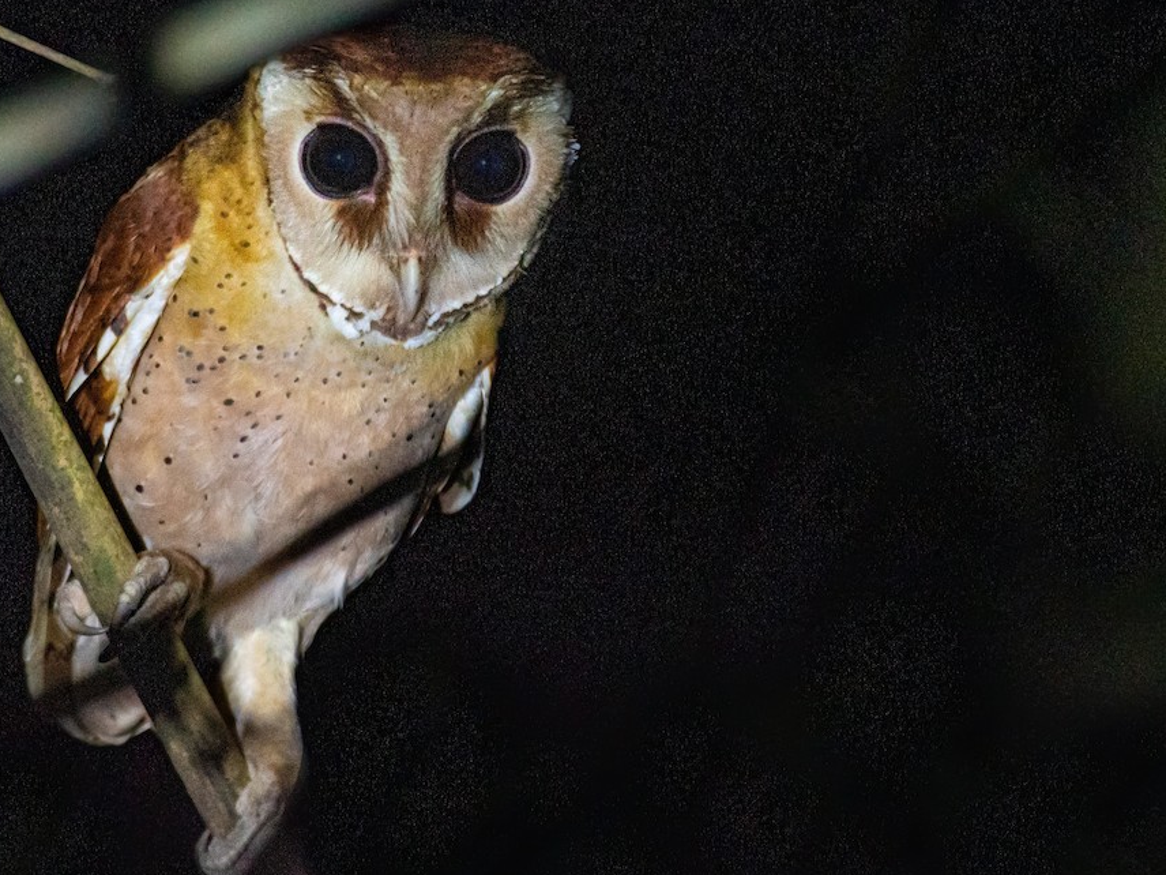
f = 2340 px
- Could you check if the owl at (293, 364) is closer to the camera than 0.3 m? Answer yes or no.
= No.
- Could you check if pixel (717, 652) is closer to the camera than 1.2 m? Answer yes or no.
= Yes.
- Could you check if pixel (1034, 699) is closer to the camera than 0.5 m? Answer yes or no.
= No.
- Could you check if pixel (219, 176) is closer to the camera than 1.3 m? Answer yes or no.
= Yes.
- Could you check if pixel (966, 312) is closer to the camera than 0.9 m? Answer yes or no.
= Yes.
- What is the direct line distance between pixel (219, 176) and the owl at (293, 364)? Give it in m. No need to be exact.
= 0.06
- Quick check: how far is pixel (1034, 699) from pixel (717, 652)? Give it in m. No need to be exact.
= 0.09
